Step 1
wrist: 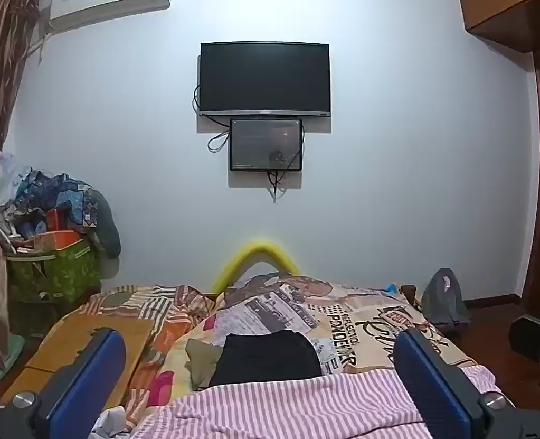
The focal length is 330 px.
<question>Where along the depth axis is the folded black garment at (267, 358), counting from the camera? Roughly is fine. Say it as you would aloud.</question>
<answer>seventy centimetres</answer>
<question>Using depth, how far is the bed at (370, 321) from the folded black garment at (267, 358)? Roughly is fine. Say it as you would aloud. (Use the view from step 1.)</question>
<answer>thirty-eight centimetres</answer>
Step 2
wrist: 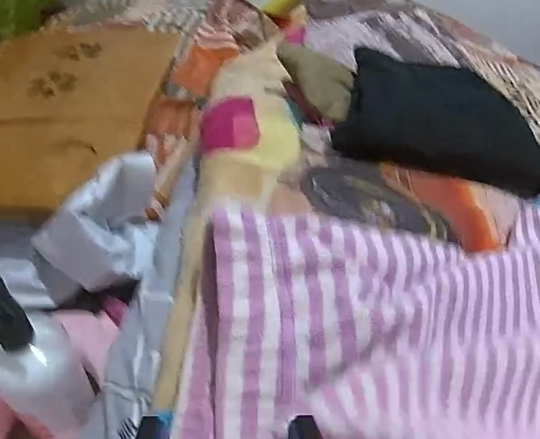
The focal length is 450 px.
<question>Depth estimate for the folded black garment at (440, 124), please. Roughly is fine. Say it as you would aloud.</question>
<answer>forty-five centimetres</answer>
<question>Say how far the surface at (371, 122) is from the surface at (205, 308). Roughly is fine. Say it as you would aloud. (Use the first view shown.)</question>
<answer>one hundred thirty-eight centimetres</answer>
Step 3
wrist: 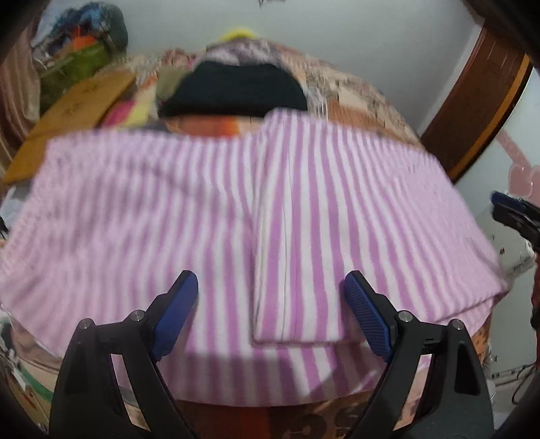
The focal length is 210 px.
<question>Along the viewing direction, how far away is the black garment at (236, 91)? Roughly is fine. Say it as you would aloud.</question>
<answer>thirty centimetres</answer>
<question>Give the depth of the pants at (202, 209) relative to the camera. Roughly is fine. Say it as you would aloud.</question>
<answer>fifteen centimetres</answer>
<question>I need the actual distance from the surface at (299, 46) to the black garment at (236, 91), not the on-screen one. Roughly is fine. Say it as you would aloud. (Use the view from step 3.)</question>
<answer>one hundred thirty-eight centimetres</answer>
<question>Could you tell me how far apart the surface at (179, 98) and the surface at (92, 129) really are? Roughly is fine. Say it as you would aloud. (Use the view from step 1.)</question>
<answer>fifty-seven centimetres</answer>
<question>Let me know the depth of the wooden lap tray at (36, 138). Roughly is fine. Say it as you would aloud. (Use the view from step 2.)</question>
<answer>forty-nine centimetres</answer>
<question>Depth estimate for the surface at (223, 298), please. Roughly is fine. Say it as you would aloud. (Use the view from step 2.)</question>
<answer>twenty centimetres</answer>
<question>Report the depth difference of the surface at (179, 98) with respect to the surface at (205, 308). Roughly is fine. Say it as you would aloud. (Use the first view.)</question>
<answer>forty-six centimetres</answer>
